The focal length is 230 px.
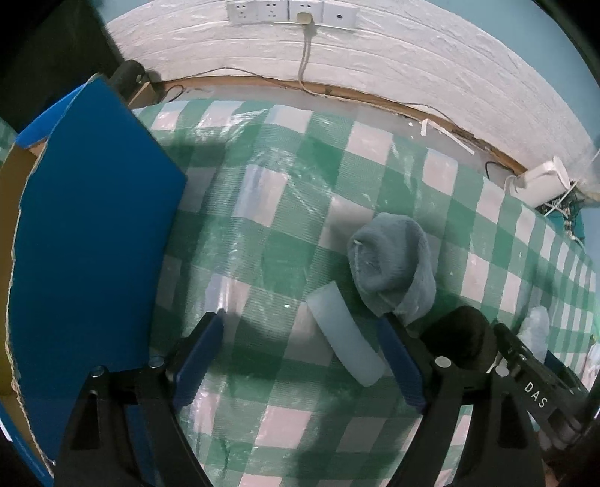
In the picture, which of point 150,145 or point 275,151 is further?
point 275,151

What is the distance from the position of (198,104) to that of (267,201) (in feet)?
0.399

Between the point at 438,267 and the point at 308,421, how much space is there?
0.457 ft

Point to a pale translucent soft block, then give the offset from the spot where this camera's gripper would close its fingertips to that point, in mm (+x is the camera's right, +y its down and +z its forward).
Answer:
(346, 337), offset (28, 14, -6)

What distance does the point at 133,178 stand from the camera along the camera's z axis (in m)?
0.097

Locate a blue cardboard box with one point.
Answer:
(89, 232)

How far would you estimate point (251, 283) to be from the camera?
0.410ft

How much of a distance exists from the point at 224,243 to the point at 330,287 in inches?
2.60

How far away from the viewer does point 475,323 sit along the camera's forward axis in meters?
0.098

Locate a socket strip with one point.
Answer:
[293,11]

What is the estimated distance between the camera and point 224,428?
10.8 cm

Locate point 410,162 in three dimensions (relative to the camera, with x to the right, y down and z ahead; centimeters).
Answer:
(8.1, -6.5, 14.3)

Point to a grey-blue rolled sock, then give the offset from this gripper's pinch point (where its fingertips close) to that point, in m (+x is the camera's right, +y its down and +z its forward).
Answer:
[390,258], offset (0.048, -0.032, -0.017)

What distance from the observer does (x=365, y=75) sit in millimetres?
505

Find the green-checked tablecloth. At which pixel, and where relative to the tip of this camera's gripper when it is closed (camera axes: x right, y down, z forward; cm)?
(262,195), offset (-2.1, -6.9, 0.2)

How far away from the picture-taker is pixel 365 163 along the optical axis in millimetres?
143

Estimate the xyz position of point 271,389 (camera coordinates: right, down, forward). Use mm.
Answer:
(-16, 82, 120)

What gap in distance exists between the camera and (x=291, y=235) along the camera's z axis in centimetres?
13.3

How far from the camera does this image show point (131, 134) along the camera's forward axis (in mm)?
84

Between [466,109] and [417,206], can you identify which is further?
[466,109]

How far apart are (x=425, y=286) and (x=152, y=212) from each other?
163mm
